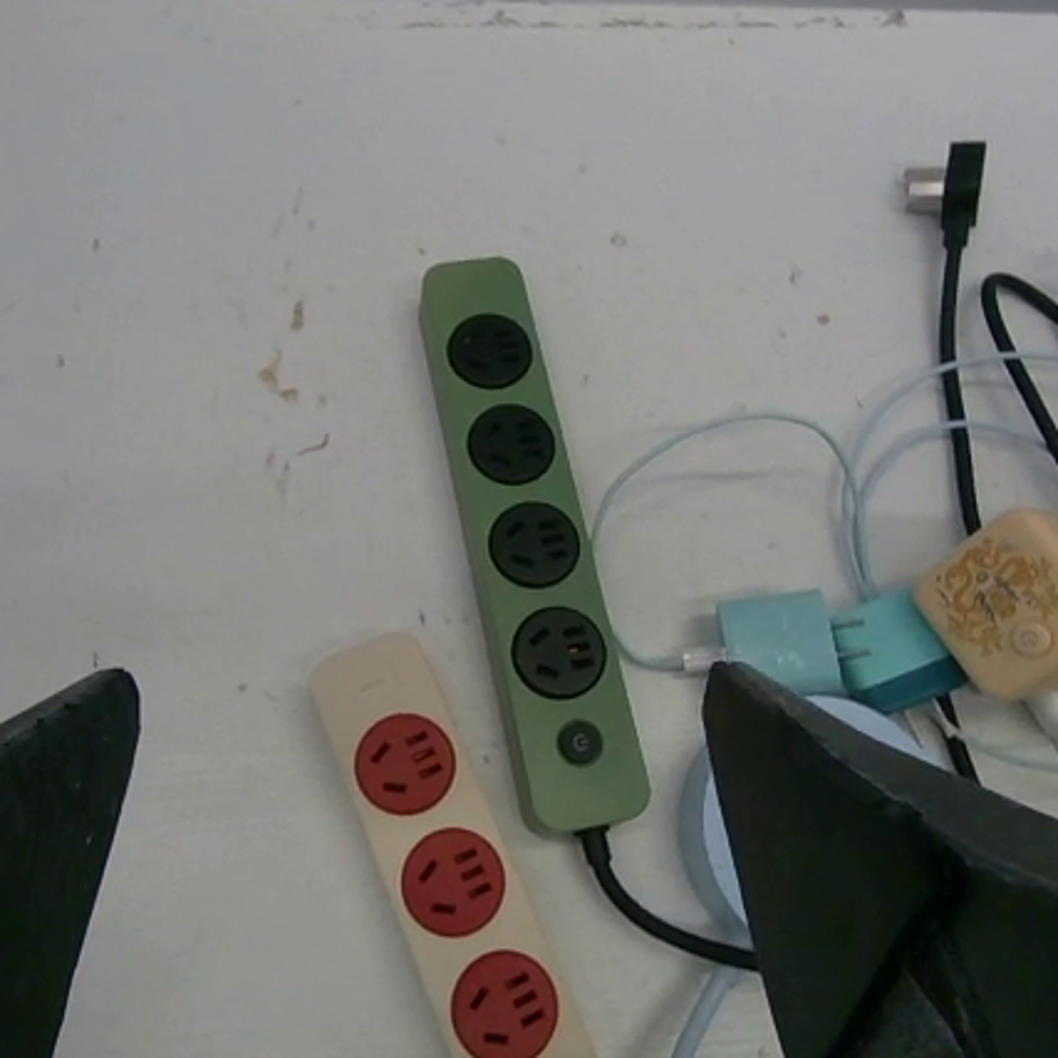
[request] How much does the green power strip at x=526, y=533 measure along its longest side? Tell me briefly.
[reply] It's about 24.4 centimetres long.
[request] is the green power strip at x=526, y=533 over 2 centimetres wide
Yes or no?
[reply] Yes
[request] what is distance of the teal adapter to the camera
Tell me briefly.
[reply] Approximately 37.7 centimetres.
[request] Between the cream strip at x=457, y=873 and the teal adapter at x=823, y=647, what's the distance? Tell me briefly.
[reply] Around 16.5 centimetres, point to point.
